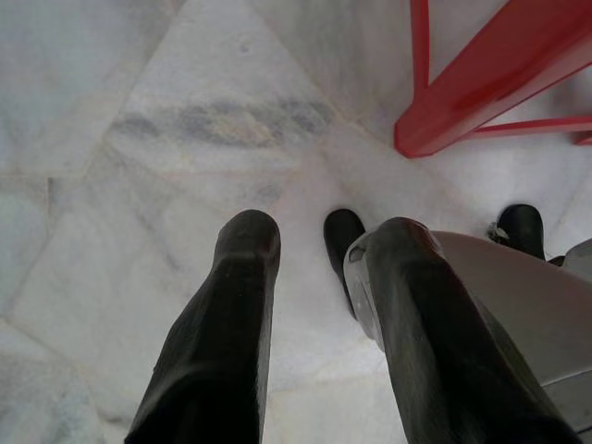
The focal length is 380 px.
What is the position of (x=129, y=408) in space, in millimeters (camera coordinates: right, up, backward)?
(-304, -337, -679)

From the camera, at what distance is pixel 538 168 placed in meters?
0.607

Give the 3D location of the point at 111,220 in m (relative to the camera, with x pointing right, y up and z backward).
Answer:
(-0.326, 0.004, -0.658)

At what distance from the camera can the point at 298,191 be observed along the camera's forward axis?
0.630 m

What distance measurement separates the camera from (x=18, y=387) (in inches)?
27.20

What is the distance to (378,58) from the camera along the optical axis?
0.607 metres

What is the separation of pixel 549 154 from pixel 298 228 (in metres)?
0.429

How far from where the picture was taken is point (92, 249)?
26.15 inches

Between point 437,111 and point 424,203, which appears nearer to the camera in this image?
point 437,111

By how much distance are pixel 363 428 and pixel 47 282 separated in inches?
24.46

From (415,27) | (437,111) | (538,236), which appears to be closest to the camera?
(437,111)

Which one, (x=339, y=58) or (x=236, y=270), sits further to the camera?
(x=339, y=58)

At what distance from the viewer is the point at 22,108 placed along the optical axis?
656 mm

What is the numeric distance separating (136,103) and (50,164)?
7.52 inches

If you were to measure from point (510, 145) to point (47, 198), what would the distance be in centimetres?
79.7

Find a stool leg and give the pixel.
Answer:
(482,84)

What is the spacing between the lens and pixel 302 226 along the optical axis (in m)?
0.634

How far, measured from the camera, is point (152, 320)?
66.5 centimetres
